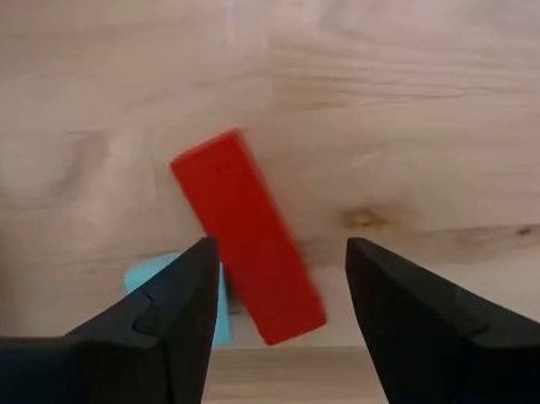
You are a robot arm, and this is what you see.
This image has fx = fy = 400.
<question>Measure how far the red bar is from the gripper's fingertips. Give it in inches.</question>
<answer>1 inch</answer>
